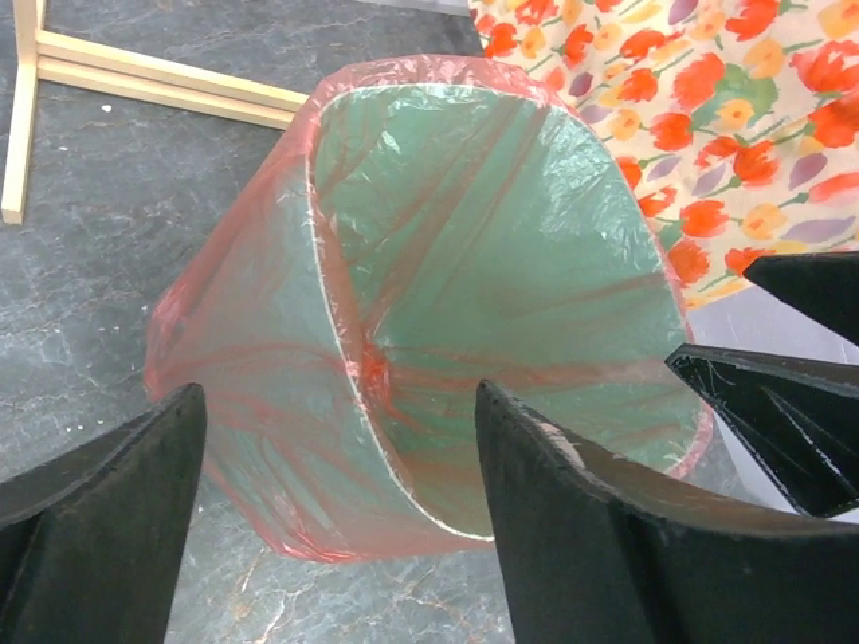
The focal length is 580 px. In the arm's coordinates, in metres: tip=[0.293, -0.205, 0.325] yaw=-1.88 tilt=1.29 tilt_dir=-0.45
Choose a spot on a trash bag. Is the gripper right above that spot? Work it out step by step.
Trash bag: at (430, 258)
Spot straight below the gripper: (158, 497)
Gap right in the image ≈ 0.145 m
Gap up in the image ≈ 0.153 m
Image right, in the arm's axes = (cos(yaw), sin(yaw)) = (cos(-1.88), sin(-1.88)) = (-0.304, -0.953)
Image up, in the arm's axes = (-sin(yaw), cos(yaw)) = (0.953, -0.304)
Move = gap right × image right + gap up × image up = 0.145 × (-0.304, -0.953) + 0.153 × (0.953, -0.304) = (0.102, -0.185) m
Goal = tip + move = (0.293, -0.205) + (0.102, -0.185) = (0.395, -0.390) m
Distance to move = √(0.102² + (-0.185)²) = 0.211 m
Lined up (within 0.02 m)? 0.211 ≥ 0.02, so no
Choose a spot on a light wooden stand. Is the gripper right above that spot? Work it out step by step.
Light wooden stand: at (62, 59)
Spot straight below the gripper: (158, 497)
Gap right in the image ≈ -0.113 m
Gap up in the image ≈ 0.325 m
Image right, in the arm's axes = (cos(yaw), sin(yaw)) = (cos(-1.88), sin(-1.88)) = (-0.304, -0.953)
Image up, in the arm's axes = (-sin(yaw), cos(yaw)) = (0.953, -0.304)
Move = gap right × image right + gap up × image up = -0.113 × (-0.304, -0.953) + 0.325 × (0.953, -0.304) = (0.344, 0.009) m
Goal = tip + move = (0.293, -0.205) + (0.344, 0.009) = (0.637, -0.196) m
Distance to move = √(0.344² + 0.009²) = 0.344 m
Lined up (within 0.02 m)? 0.344 ≥ 0.02, so no
